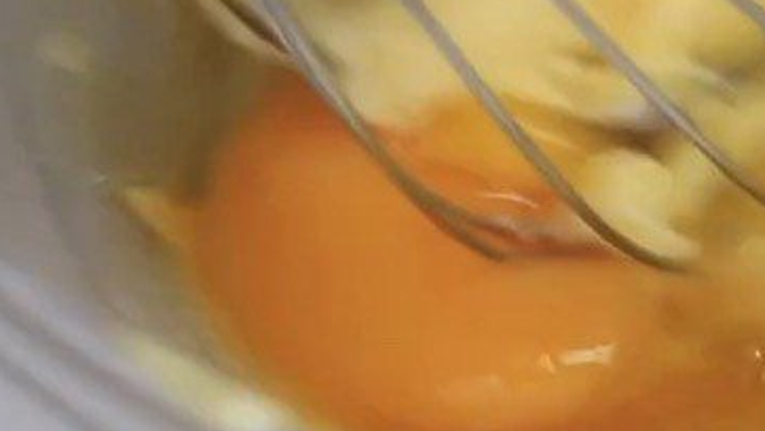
depth of the egg yolk at (x=404, y=296)
A rough figure will do. Answer in a sentence. By my estimate, the egg yolk at (x=404, y=296) is 28 cm from the camera.
What's the physical length of the egg yolk at (x=404, y=296)? A rough figure will do. Answer in a sentence. In the real world, the longest dimension of the egg yolk at (x=404, y=296) is about 4 cm.
